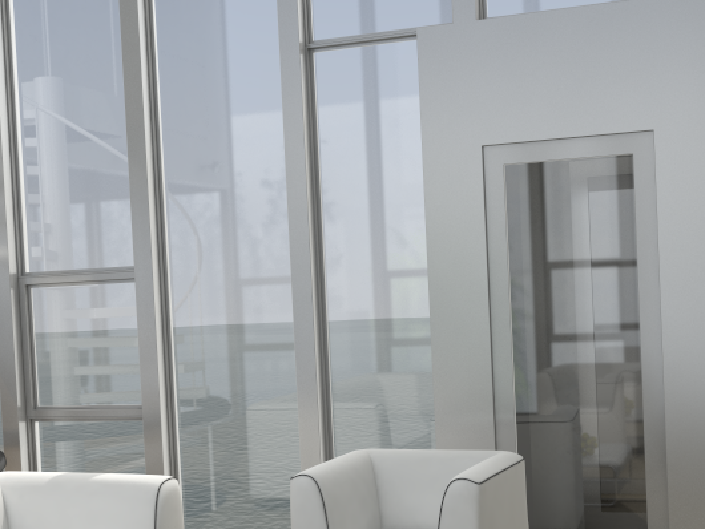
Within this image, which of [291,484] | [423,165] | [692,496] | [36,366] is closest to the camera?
[291,484]

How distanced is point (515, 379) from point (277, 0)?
7.44 feet

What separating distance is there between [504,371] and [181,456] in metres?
1.89

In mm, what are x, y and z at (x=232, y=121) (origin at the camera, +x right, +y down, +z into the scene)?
(-641, -757, 6310)

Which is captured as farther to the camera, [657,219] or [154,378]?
[154,378]

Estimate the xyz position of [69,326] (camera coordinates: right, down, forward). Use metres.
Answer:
(-1.60, 0.35, 6.64)

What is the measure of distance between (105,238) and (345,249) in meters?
1.42

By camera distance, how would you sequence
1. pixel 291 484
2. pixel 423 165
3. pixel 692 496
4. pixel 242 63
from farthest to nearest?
pixel 242 63 → pixel 423 165 → pixel 692 496 → pixel 291 484

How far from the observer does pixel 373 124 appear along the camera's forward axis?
6.05 m

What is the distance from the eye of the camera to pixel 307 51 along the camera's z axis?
6141 millimetres

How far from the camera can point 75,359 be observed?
6627 mm

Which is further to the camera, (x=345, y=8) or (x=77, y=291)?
(x=77, y=291)

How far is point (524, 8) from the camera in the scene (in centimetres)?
580

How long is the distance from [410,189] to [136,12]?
1.78 meters

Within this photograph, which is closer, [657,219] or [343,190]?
[657,219]

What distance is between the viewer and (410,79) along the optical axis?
236 inches

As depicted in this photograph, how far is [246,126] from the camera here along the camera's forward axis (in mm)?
6281

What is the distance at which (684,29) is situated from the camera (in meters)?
5.45

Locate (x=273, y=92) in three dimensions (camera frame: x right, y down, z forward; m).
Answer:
(-0.42, -0.90, 6.23)

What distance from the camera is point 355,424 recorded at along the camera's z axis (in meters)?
6.08

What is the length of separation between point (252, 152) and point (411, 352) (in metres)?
1.36

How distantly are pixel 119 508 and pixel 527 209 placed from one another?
2391 mm

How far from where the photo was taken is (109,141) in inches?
258
